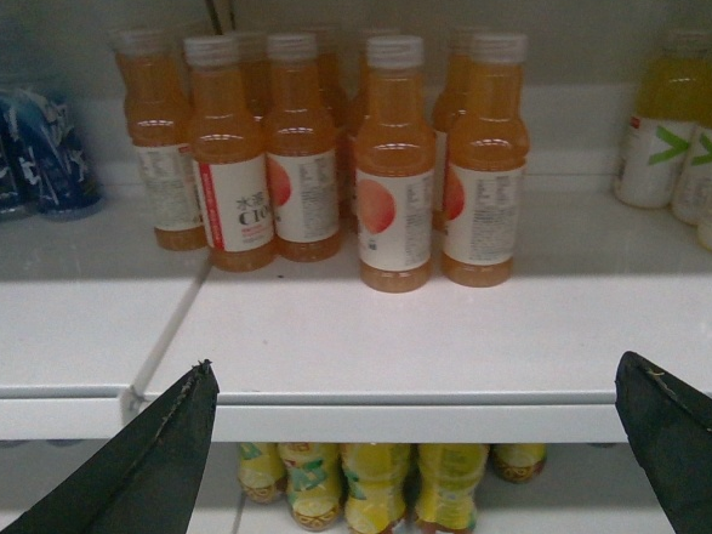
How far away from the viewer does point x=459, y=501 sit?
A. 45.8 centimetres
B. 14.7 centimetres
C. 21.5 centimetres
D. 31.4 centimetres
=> A
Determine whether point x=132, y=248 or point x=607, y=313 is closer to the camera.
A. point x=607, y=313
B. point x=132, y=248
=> A
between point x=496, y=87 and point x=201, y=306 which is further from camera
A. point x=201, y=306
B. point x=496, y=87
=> A
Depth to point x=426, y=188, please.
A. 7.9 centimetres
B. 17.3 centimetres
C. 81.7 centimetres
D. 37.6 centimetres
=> D
